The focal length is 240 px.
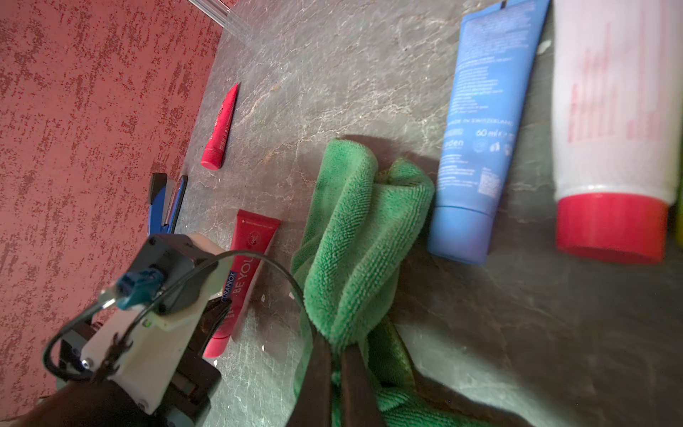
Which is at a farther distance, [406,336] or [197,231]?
[197,231]

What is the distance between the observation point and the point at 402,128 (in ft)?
0.60

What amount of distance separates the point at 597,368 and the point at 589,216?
0.06 meters

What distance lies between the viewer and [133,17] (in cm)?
53.0

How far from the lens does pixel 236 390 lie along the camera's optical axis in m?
0.25

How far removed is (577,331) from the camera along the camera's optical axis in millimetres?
102

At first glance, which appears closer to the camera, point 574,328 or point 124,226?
point 574,328

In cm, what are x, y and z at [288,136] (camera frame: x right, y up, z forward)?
(-5.8, 8.1, 28.8)

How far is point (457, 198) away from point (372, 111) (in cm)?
11.6

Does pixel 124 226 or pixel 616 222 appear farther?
pixel 124 226

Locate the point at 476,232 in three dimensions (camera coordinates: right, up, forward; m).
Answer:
(0.067, -0.010, 0.114)

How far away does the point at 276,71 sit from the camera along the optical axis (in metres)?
0.35

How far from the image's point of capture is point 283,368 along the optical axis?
0.21 meters

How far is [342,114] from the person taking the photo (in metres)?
0.23

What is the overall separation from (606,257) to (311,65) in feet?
0.98

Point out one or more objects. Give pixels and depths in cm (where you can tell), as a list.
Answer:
- bunched green cloth [354, 241]
- tube [246, 265]: 24.3 cm

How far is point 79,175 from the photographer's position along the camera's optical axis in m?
0.51

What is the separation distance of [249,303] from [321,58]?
0.895 feet
